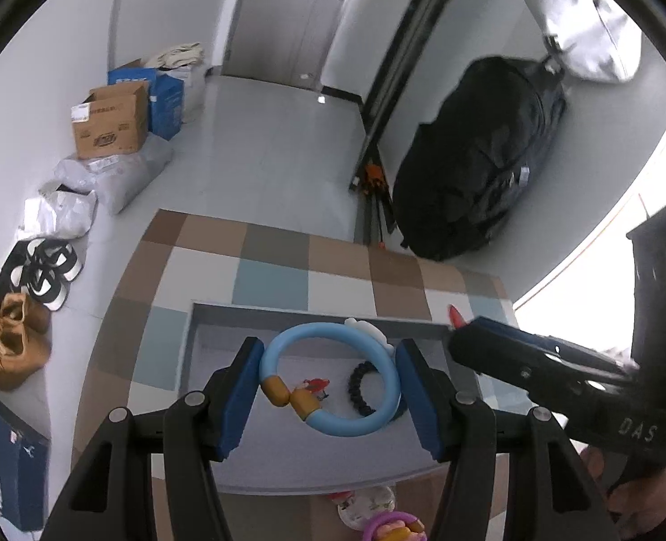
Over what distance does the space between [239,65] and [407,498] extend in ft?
8.415

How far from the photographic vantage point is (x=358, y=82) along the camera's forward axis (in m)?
1.898

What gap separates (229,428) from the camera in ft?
0.220

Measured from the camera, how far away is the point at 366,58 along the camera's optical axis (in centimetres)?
171.7

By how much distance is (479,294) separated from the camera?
1.007 ft

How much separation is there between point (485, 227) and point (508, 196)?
71 millimetres

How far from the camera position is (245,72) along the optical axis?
177.8 cm

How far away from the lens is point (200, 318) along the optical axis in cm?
14.3

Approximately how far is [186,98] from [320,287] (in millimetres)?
1310

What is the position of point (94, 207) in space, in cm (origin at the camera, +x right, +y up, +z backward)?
(-78.2, 21.3, -64.0)

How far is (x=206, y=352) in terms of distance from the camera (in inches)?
6.77

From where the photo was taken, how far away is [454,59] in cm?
66.9

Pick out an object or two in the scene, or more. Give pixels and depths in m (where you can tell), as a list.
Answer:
- grey tray [302,319]
- black bead bracelet [356,386]
- purple ring bracelet [392,532]
- light blue ring bracelet [381,413]
- black bag [477,159]: 0.372 m
- small red clip [314,384]: 0.169 m

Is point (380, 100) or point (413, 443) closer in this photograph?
point (413, 443)

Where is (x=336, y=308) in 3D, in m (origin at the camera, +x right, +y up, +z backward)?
(0.003, -0.033, -0.236)

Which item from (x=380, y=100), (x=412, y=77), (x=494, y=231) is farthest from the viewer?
(x=380, y=100)

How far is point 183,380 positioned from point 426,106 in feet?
3.554

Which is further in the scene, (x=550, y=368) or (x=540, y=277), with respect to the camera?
(x=540, y=277)
